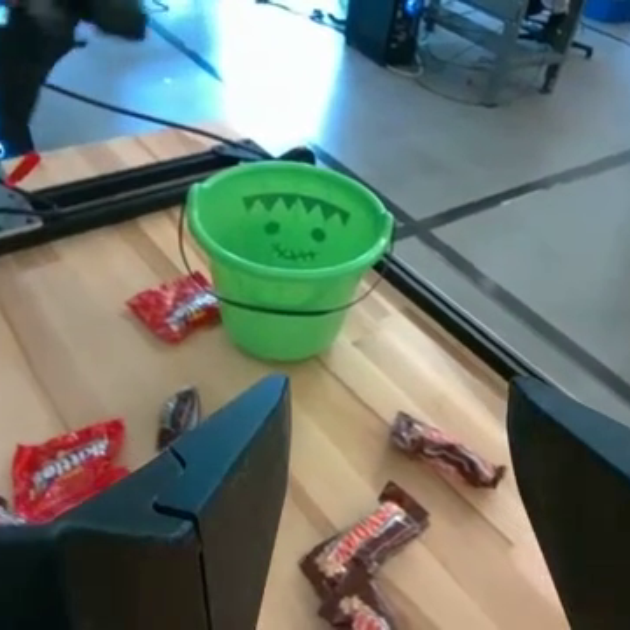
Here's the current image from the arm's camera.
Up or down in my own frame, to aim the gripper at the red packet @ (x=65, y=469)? down
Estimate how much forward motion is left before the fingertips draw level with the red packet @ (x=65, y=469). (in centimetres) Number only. 23.9
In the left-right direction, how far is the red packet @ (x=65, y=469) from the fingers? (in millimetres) 219 to the left
